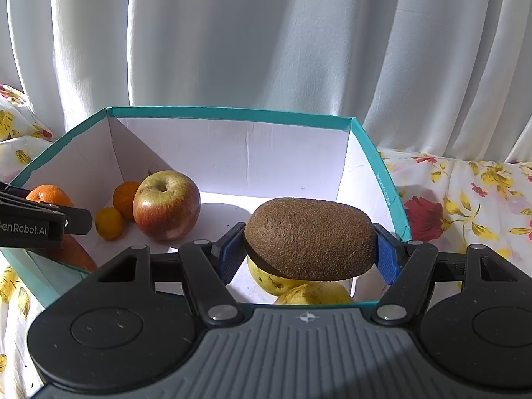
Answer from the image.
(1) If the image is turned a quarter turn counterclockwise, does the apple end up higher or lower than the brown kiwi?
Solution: Lower.
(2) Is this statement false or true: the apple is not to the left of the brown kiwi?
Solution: False.
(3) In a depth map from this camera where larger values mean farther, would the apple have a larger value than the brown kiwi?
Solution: Yes.
